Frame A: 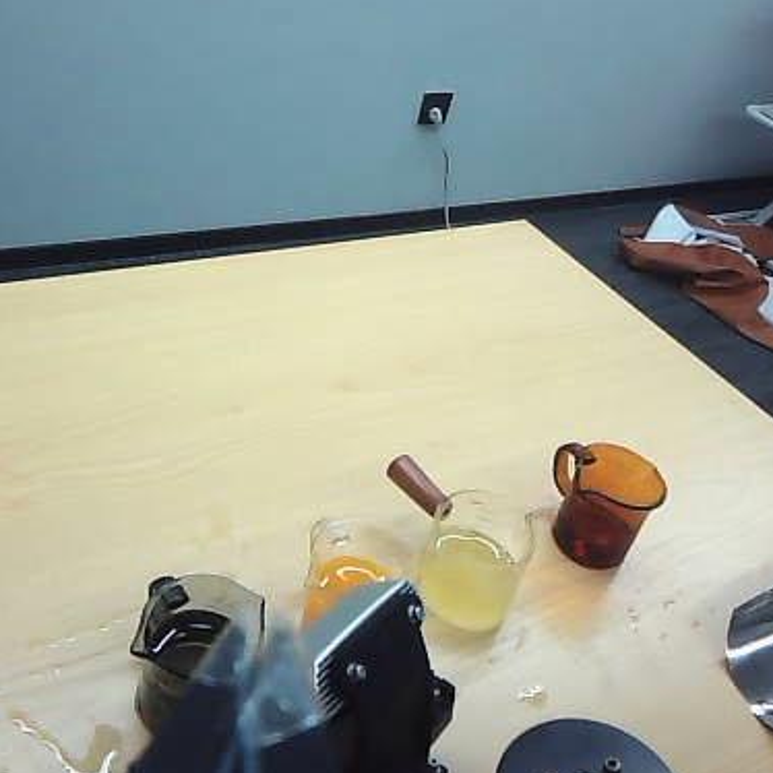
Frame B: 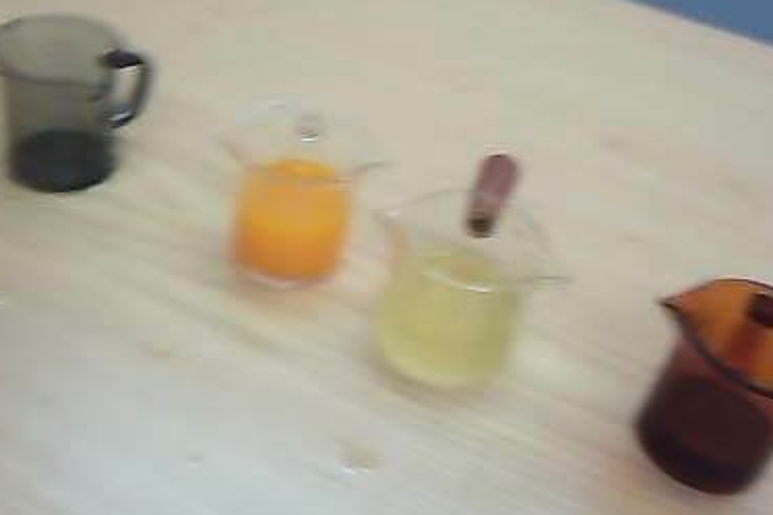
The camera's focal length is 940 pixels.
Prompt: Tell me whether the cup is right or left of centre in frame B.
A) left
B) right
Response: A

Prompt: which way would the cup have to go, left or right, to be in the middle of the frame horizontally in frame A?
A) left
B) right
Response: A

